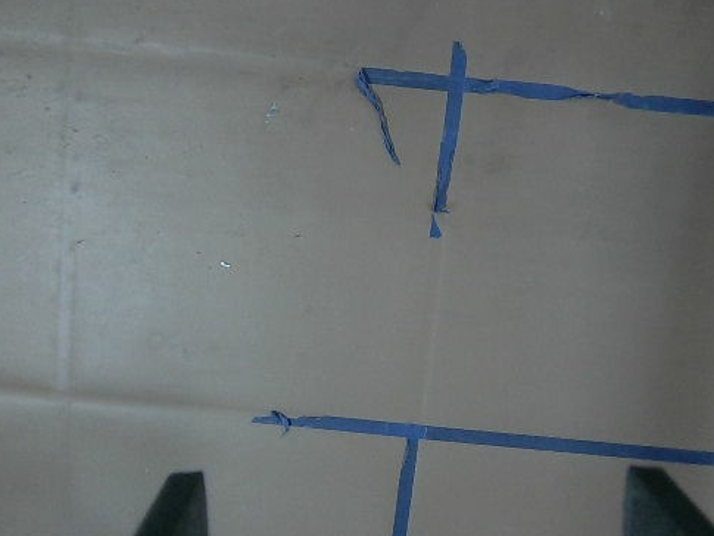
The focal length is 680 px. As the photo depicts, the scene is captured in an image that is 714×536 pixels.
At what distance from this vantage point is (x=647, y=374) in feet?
1.576

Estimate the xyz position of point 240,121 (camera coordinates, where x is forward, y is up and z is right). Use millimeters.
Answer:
(448, 97, -77)

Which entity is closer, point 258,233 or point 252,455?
point 258,233

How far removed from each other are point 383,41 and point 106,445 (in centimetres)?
33.9

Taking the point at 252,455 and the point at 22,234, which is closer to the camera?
the point at 22,234

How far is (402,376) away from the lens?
1.580ft

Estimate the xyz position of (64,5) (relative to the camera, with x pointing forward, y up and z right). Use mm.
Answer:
(433, 169, -188)

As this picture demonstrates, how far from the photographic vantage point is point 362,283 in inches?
18.46

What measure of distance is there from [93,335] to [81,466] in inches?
3.87

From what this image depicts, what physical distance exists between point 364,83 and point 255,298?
0.162 m

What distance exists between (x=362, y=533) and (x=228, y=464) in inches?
4.31

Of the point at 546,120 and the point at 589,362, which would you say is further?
the point at 589,362

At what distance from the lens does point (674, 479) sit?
1.629 feet

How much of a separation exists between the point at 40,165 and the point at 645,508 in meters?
0.431

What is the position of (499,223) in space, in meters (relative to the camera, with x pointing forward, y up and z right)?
(0.460, 0.030, 0.096)

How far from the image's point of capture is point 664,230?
18.12 inches

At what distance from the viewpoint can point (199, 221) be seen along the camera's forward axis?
0.461 meters

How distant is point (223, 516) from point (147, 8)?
1.164 feet

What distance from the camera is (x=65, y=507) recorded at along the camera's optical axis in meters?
0.503

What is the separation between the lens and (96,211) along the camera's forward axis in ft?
1.508

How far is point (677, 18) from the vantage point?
0.433 m
